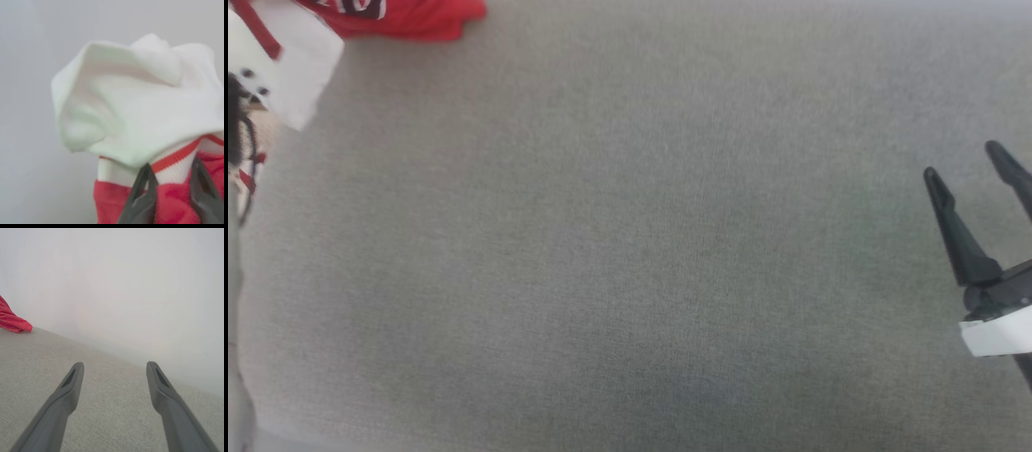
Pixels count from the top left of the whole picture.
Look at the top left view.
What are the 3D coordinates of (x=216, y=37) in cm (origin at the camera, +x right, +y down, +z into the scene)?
(17.6, -13.0, 38.2)

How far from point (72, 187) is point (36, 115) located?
25.7cm

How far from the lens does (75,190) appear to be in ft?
2.537

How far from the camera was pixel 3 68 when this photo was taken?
588 mm

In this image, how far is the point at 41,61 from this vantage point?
64.4cm

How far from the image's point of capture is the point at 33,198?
0.672m

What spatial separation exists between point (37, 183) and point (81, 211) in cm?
20.9

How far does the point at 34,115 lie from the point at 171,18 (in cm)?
41.0

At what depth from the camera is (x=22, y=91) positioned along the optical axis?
24.44 inches

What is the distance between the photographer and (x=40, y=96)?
652 millimetres

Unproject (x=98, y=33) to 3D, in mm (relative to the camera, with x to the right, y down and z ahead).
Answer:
(-27, -169, 543)

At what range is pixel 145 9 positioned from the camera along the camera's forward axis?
0.448 meters

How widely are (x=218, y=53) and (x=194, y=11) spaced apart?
0.271ft

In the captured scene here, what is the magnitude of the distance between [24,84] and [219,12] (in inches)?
18.30

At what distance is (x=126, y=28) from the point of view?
0.494 meters

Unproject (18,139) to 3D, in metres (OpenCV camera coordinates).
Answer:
(-0.216, 0.069, 0.629)

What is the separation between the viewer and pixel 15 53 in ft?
1.974
